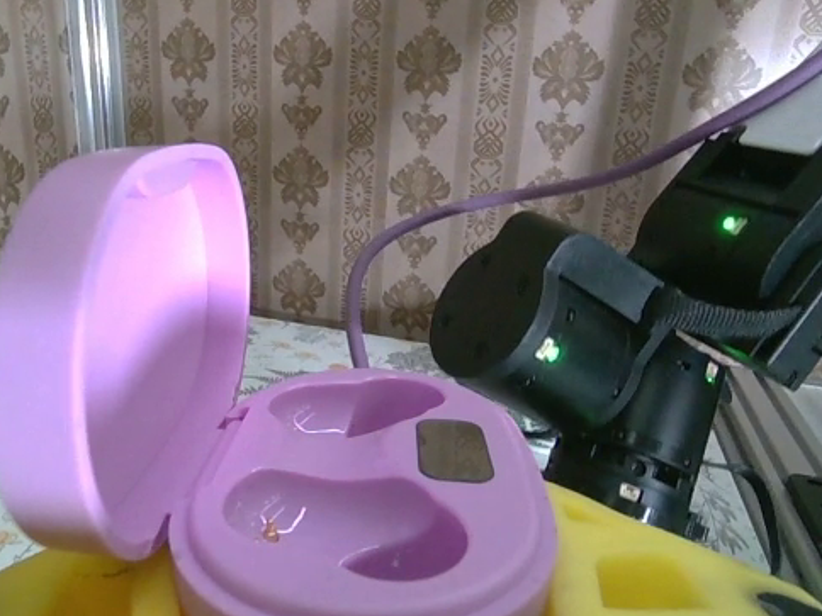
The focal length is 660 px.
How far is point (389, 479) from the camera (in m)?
0.071
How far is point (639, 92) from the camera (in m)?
0.644
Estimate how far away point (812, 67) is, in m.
0.268
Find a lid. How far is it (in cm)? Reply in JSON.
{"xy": [119, 319], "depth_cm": 7.4}
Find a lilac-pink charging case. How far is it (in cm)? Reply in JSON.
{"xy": [357, 526], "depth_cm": 6.9}
